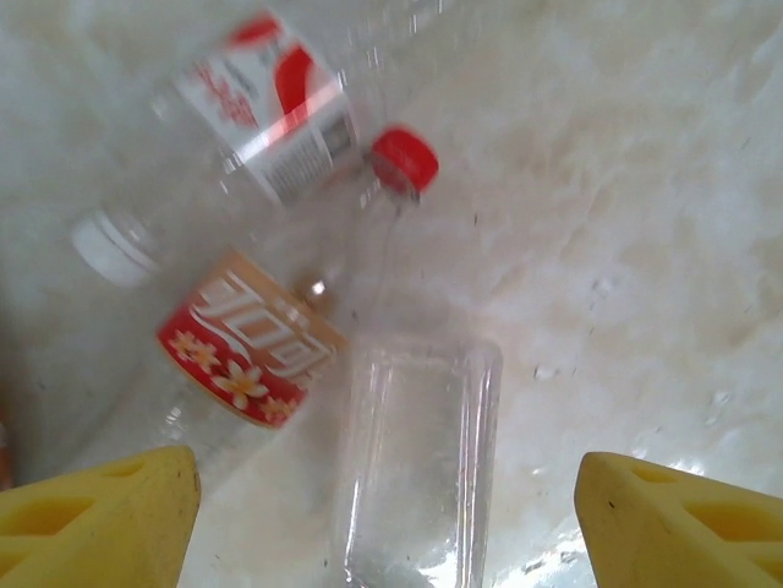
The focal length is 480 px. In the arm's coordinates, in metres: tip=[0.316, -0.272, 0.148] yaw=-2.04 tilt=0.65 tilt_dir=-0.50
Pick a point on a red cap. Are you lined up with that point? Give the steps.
Red cap: pixel (398, 146)
Going straight down, the gripper lands at: (380, 427)
Offset right in the image ≈ 0.007 m
Offset up in the image ≈ 0.113 m
Image right, in the arm's axes = (cos(yaw), sin(yaw)) = (cos(-2.04), sin(-2.04)) = (-0.452, -0.892)
Image up, in the arm's axes = (-sin(yaw), cos(yaw)) = (0.892, -0.452)
Move = offset right × image right + offset up × image up = 0.007 × (-0.452, -0.892) + 0.113 × (0.892, -0.452) = (0.098, -0.057) m
Goal = tip + move = (0.316, -0.272) + (0.098, -0.057) = (0.414, -0.329) m
Distance to move = √(0.098² + (-0.057)²) = 0.113 m
Lined up (within 0.02 m)? 0.113 ≥ 0.02, so no
